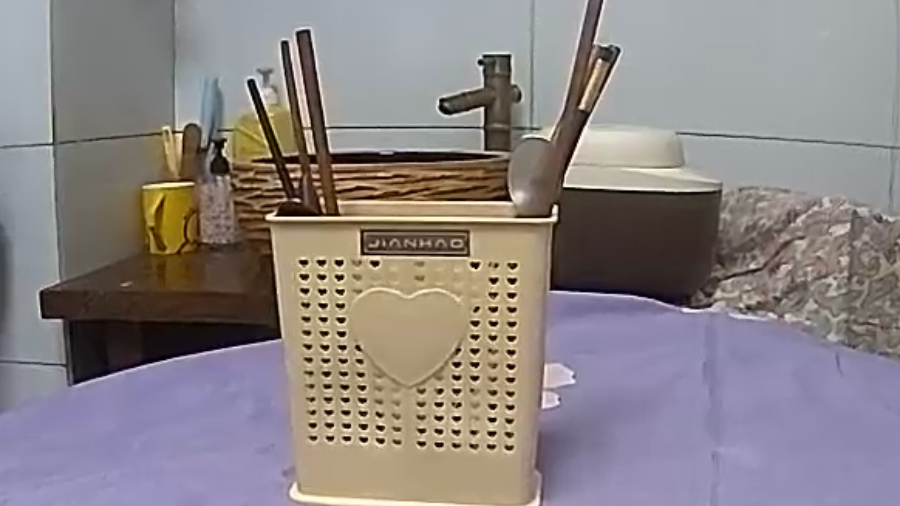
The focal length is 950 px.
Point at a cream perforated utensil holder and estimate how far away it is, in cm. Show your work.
Position in the image: (413, 307)
Edges: (284, 348), (542, 362)
Span in the image = √((542 - 284)² + (362 - 348)²) = 258 px
Physical span ≈ 12.9 cm
Depth = focal length × physical span / span in the image = 950 × 12.9 / 258 = 47.5 cm
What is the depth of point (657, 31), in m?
1.379
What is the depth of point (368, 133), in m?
1.493
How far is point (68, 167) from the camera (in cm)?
120.7
